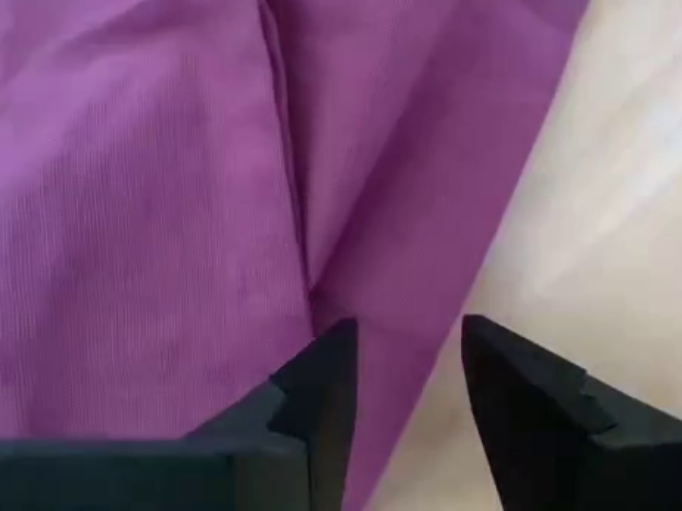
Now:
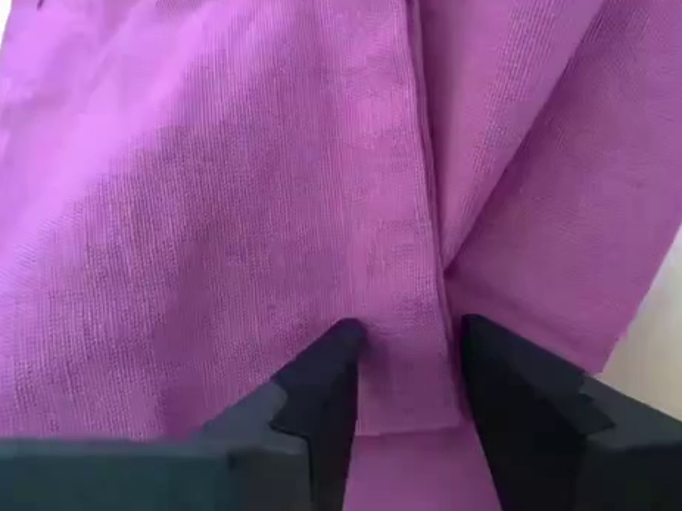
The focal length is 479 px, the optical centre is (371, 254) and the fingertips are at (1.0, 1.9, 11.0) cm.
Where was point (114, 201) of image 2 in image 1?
out of view
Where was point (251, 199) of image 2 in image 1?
[129, 227]
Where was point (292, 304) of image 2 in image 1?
[163, 323]
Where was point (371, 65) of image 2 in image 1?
[244, 113]
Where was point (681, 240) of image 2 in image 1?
[491, 260]
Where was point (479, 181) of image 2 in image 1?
[335, 211]
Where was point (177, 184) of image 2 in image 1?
[58, 211]
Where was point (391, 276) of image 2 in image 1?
[259, 297]
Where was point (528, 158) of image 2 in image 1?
[372, 203]
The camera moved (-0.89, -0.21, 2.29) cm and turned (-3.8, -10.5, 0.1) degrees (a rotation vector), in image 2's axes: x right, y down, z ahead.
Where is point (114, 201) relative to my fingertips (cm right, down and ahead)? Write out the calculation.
In image 1: out of view, so can't triangulate
Estimated depth ≈ 10.9 cm
Right of the camera = (x - centre x) · depth / focal length = (114 - 371) · 10.9 / 479 = -5.8 cm
Down from the camera = (y - centre y) · depth / focal length = (201 - 254) · 10.9 / 479 = -1.2 cm
Offset = (right, down, depth) - fingertips = (-5.8, -1.2, 10.9) - (1.0, 1.9, 11.0) = (-6.8, -3.1, -0.1) cm
Between the fingers? no
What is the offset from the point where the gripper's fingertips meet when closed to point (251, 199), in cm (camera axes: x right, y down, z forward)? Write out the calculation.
In image 1: (129, 227)
Lens distortion: small, but there's too little parallax to triangulate reliably
Estimated depth ≈ 11.2 cm
Right of the camera = (x - centre x) · depth / focal length = (251 - 371) · 11.2 / 479 = -2.8 cm
Down from the camera = (y - centre y) · depth / focal length = (199 - 254) · 11.2 / 479 = -1.3 cm
Offset = (right, down, depth) - fingertips = (-2.8, -1.3, 11.2) - (1.0, 1.9, 11.0) = (-3.8, -3.2, 0.2) cm
Between the fingers? no
